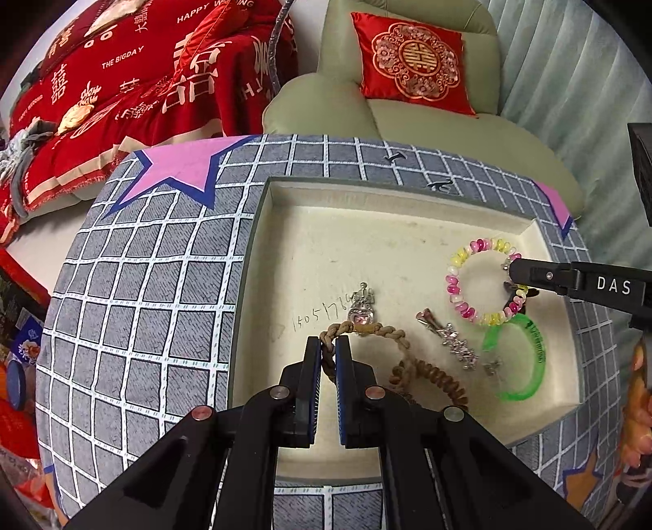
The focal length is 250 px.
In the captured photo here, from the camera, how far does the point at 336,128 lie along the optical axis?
0.42 meters

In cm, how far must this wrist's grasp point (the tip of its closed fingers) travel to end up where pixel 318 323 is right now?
4.0

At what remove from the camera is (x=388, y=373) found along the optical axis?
0.16 meters

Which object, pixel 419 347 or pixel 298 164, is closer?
pixel 419 347

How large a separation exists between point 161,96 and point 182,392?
86.7cm

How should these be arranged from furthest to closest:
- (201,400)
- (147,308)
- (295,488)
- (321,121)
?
(321,121)
(147,308)
(201,400)
(295,488)

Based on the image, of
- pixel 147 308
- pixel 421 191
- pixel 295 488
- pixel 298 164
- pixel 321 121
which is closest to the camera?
pixel 295 488

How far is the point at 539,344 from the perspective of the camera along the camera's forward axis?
16.2 cm

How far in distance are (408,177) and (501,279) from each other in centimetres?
14.7

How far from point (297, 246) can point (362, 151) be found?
0.16 m

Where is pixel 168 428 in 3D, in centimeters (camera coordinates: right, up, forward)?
(-11.2, -10.4, 12.5)

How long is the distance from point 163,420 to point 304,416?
137 mm

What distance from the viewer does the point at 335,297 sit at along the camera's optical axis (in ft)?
0.59

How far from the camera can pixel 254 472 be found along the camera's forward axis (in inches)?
1.70

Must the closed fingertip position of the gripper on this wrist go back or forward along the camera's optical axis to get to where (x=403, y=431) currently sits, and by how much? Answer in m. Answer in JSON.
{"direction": "back", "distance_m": 0.073}

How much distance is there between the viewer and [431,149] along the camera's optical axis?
29.2 cm

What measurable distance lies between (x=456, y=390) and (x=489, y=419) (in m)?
0.06

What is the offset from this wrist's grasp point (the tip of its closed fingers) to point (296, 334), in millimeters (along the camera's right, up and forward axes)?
(-21, -2, 34)

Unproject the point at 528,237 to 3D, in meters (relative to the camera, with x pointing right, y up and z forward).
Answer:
(0.231, 0.049, 0.222)

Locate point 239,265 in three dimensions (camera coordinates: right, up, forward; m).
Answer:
(-0.070, 0.011, 0.188)

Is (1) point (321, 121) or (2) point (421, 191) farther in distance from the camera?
(1) point (321, 121)

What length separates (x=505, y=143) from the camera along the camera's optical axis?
0.56 meters

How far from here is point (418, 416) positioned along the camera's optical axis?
0.07 metres

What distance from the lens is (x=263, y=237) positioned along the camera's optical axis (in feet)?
0.60

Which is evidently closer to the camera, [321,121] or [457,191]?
[457,191]

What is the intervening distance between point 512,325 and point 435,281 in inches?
3.43

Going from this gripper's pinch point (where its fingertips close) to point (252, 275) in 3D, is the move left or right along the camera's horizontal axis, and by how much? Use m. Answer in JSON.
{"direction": "left", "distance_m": 0.051}
